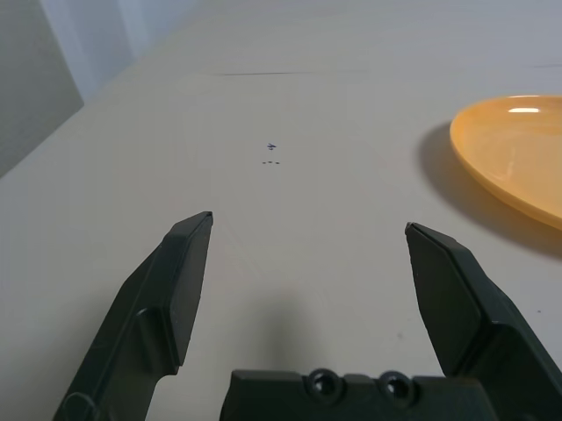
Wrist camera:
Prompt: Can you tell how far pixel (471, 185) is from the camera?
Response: 0.244 meters

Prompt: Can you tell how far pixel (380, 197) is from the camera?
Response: 0.238 meters

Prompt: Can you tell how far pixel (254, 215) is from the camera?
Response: 0.238 meters

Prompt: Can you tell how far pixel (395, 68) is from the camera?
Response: 0.400 meters

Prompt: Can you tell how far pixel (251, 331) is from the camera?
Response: 0.169 meters

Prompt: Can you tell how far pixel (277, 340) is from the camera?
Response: 0.165 meters

